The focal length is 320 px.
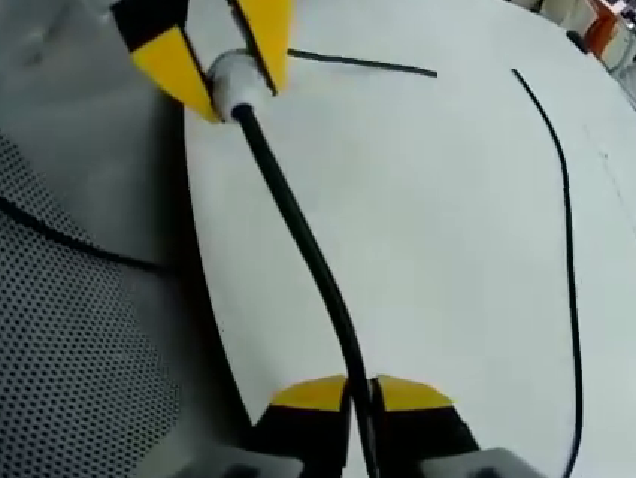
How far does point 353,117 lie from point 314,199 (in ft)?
0.302

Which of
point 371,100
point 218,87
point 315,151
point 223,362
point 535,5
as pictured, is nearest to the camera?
point 218,87

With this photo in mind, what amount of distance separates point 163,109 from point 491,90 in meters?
0.376

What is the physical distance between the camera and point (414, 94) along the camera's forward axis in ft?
0.950

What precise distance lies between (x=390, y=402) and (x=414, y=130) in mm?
246

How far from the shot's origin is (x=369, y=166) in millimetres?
245

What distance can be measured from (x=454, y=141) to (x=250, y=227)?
0.208m

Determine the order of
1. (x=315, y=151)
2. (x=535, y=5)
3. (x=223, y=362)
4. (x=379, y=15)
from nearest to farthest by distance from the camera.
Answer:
(x=223, y=362)
(x=315, y=151)
(x=379, y=15)
(x=535, y=5)

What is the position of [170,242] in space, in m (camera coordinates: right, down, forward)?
(-0.101, 0.002, 0.200)

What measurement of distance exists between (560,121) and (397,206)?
35.5cm

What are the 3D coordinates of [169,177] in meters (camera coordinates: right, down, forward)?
(-0.114, -0.046, 0.218)

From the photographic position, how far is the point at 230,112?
10.3cm

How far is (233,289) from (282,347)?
0.155 feet

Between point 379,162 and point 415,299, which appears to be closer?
point 415,299

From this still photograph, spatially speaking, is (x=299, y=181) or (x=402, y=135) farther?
(x=402, y=135)

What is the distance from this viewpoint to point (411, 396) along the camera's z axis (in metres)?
0.090

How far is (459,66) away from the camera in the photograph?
333 mm

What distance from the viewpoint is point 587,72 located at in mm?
503

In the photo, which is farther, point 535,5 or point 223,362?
point 535,5

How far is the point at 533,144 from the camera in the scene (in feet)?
1.002

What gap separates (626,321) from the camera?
0.237m

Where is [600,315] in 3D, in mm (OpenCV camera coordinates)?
(304, 87, 233)

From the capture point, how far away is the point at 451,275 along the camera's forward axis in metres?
0.221
